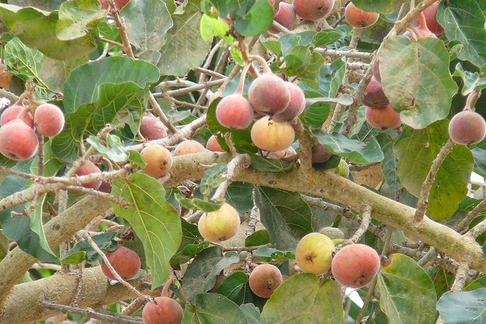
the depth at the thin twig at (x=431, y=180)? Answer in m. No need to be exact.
0.55 m
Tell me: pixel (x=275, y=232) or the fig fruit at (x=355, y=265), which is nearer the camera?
the fig fruit at (x=355, y=265)
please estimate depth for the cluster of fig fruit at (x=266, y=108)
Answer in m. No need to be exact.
0.50 m
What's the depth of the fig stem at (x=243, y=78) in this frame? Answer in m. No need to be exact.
0.52 m
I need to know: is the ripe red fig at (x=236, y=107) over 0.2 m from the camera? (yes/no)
yes
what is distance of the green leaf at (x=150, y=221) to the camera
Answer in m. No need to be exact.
0.58 m
